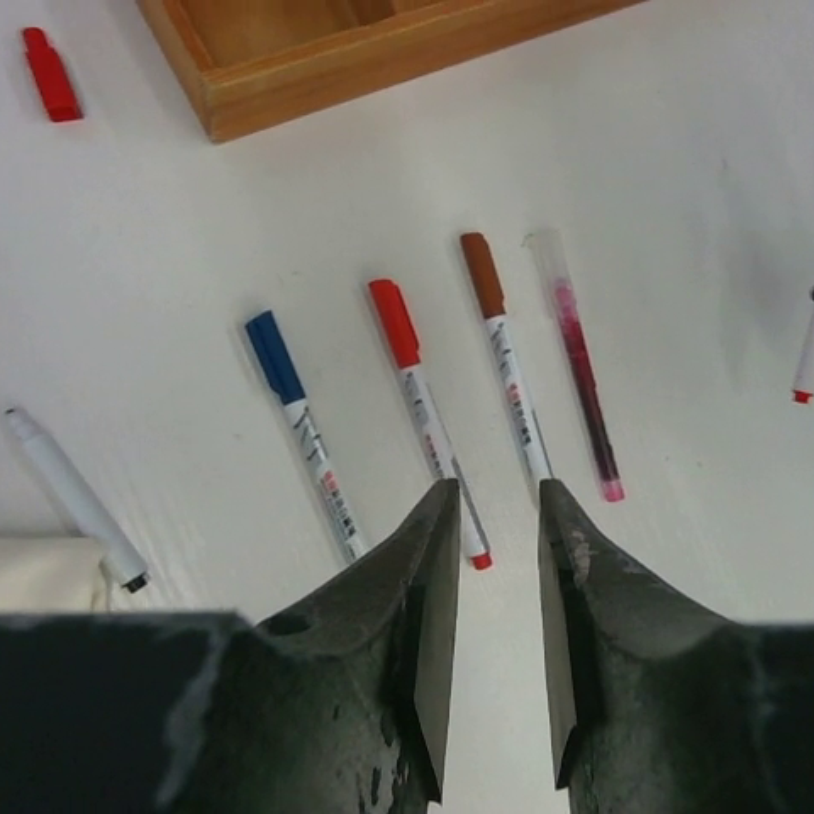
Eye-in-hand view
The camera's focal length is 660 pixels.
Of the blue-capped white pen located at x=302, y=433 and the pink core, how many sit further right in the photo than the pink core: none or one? none
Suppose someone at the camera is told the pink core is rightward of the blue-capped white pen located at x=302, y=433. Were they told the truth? yes
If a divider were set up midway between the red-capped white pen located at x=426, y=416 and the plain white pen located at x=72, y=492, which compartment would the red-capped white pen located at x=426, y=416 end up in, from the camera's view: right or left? right
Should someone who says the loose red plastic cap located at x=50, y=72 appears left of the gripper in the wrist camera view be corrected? no
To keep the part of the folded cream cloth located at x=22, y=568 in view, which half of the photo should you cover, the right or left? right
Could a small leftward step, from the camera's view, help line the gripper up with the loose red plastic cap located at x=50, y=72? yes
